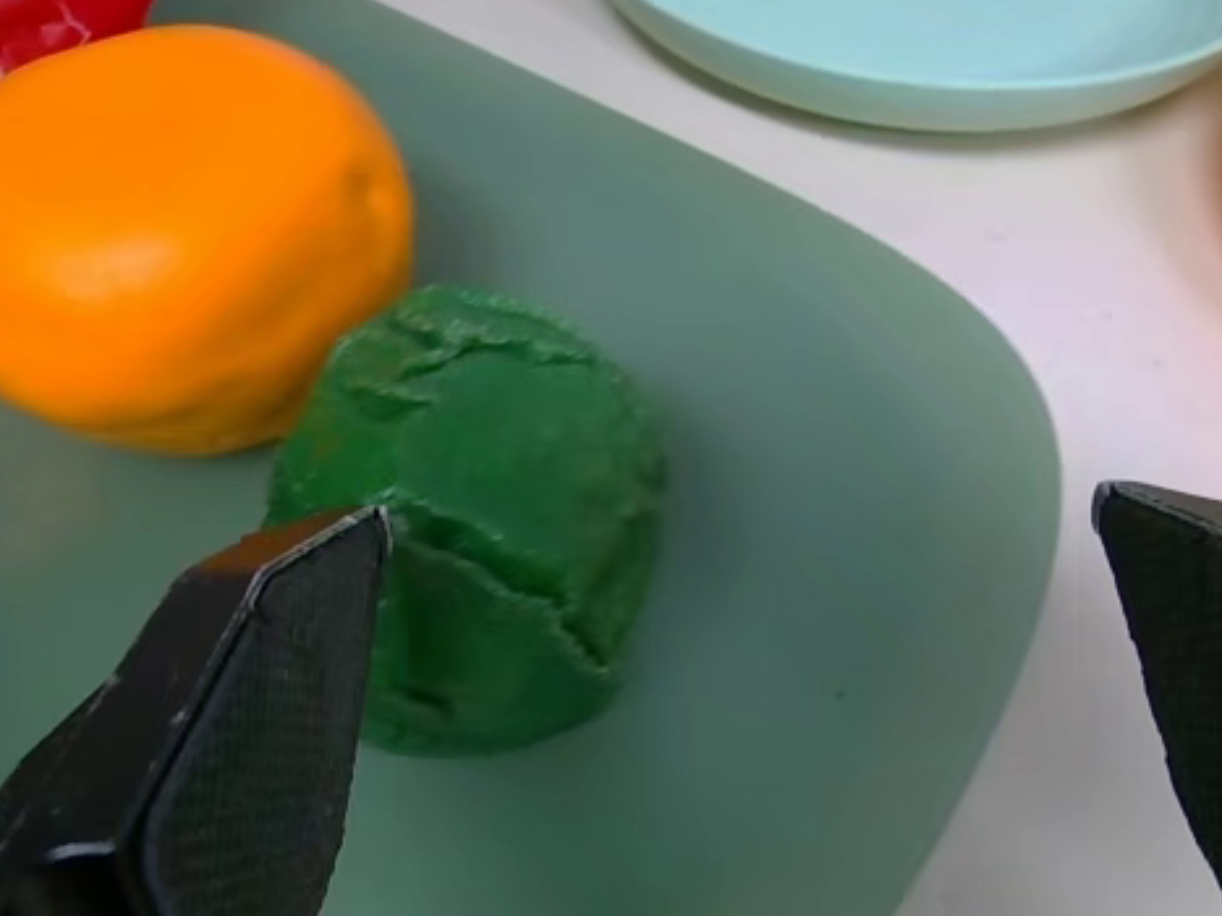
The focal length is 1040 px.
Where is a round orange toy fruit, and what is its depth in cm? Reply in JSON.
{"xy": [163, 215], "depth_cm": 14.3}
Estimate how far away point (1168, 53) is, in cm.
24.7
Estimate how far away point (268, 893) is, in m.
0.070
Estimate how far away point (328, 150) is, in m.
0.154
